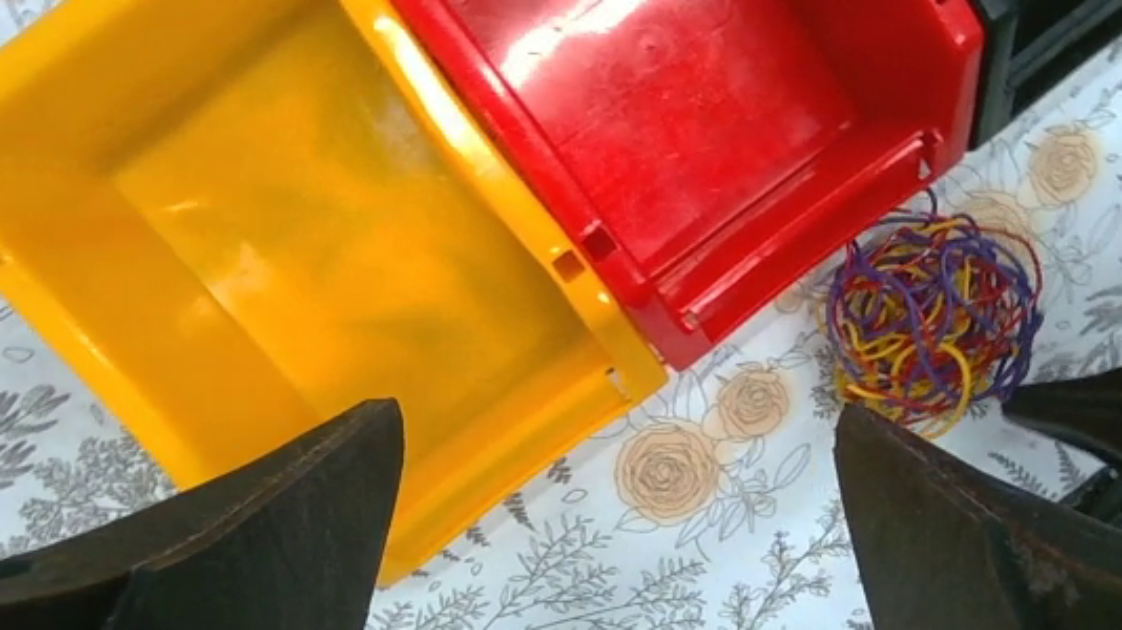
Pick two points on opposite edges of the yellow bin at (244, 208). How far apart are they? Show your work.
Physical size ≈ 11.6 cm
Opposite edges: (98, 390), (465, 113)
Size in the image = sqrt((465 - 98)^2 + (390 - 113)^2) = 460 px
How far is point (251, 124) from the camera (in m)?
0.271
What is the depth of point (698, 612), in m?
0.324
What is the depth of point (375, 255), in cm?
28.3
